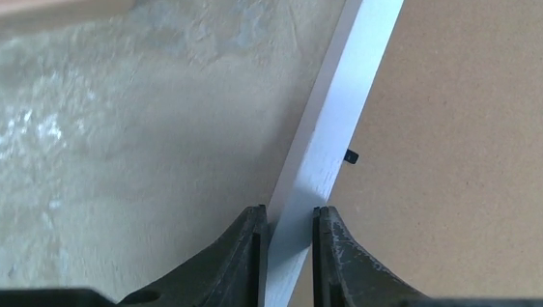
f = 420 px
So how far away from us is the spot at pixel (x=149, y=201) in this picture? 145 millimetres
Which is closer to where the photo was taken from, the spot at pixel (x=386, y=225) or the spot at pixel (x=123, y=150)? The spot at pixel (x=123, y=150)
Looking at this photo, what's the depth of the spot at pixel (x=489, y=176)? 176 millimetres
